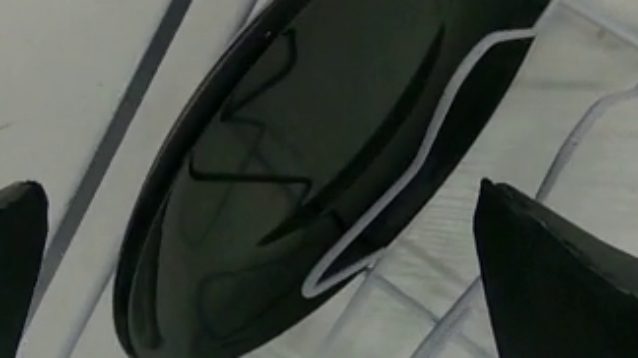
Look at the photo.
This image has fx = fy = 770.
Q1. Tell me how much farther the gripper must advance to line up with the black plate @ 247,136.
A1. ~1.2 cm

